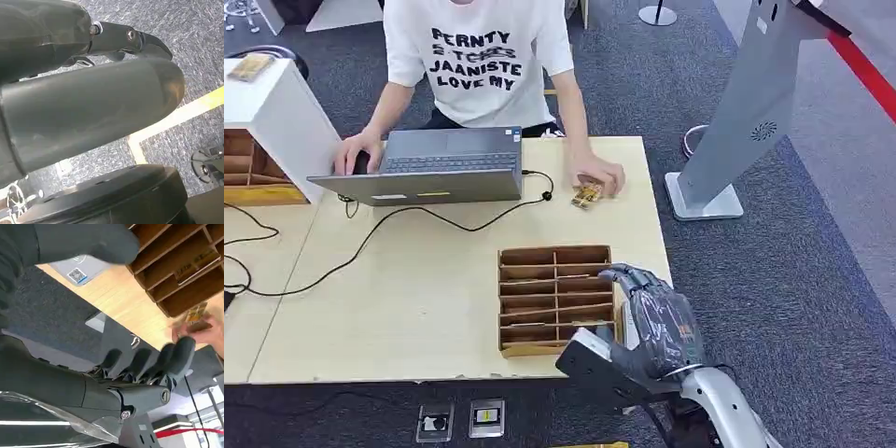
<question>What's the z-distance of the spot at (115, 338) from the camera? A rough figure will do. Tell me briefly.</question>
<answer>The spot at (115, 338) sits about 5 feet away.</answer>
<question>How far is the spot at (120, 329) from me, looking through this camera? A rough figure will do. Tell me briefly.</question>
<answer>The camera is 5 feet from the spot at (120, 329).</answer>
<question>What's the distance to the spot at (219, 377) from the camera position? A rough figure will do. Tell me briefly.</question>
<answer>It's roughly 10 feet from the lens.</answer>
